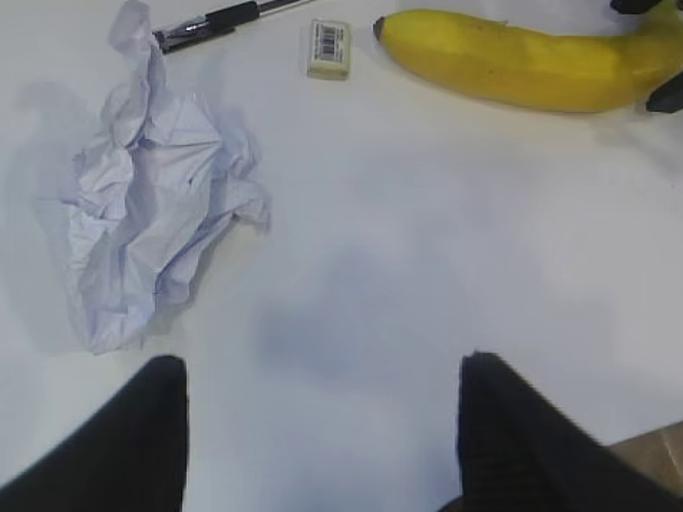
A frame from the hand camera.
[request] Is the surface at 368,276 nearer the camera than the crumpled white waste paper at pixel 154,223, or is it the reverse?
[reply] That would be the crumpled white waste paper at pixel 154,223.
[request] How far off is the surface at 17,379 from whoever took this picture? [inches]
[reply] It's about 12.3 inches away.
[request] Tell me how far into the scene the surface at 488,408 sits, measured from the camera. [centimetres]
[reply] Approximately 10.2 centimetres.
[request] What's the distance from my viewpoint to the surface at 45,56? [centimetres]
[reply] 36.6 centimetres or so.
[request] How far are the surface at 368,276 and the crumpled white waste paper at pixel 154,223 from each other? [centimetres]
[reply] 11.4 centimetres or so.
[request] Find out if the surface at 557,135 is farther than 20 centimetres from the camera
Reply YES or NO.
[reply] YES
